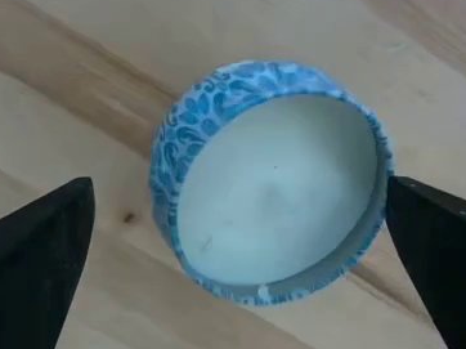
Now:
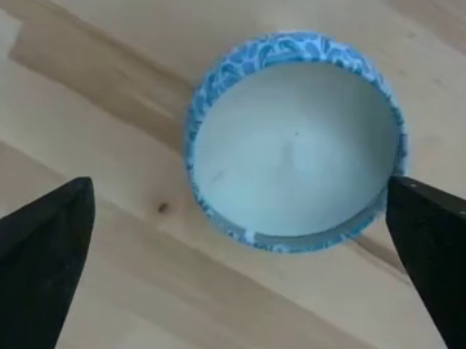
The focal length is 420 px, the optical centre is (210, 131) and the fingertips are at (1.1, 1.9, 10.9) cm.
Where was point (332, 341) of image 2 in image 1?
out of view
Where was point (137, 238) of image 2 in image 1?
[102, 251]
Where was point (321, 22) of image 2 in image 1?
[307, 31]
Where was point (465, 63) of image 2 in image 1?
[449, 75]
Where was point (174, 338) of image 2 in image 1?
out of view
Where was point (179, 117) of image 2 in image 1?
[148, 121]
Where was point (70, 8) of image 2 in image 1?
out of view
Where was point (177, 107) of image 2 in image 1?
[145, 109]
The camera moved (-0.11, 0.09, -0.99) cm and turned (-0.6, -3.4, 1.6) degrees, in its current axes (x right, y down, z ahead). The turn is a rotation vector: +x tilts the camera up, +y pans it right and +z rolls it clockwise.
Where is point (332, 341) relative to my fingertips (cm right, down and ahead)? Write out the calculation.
In image 1: out of view, so can't triangulate
Depth by eye ≈ 17.4 cm
Right of the camera = (x - centre x) · depth / focal length = (332 - 210) · 17.4 / 420 = 5.1 cm
Down from the camera = (y - centre y) · depth / focal length = (341 - 131) · 17.4 / 420 = 8.7 cm
Offset = (right, down, depth) - fingertips = (5.1, 8.7, 17.4) - (1.1, 1.9, 10.9) = (4.0, 6.8, 6.5) cm
Between the fingers? no
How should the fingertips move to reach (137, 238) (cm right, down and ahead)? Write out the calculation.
In image 1: (102, 251)
Lens distortion: small
Without the rotation = (102, 251) rotated by (0.6, 3.4, -1.6) degrees = (132, 247)
Disparity in y = 247 - 238 = 9 px, too small to triangulate
Depth by eye ≈ 16.7 cm
Right of the camera = (x - centre x) · depth / focal length = (137 - 210) · 16.7 / 420 = -2.9 cm
Down from the camera = (y - centre y) · depth / focal length = (238 - 131) · 16.7 / 420 = 4.3 cm
Offset = (right, down, depth) - fingertips = (-2.9, 4.3, 16.7) - (1.1, 1.9, 10.9) = (-4.0, 2.4, 5.8) cm
Between the fingers? no
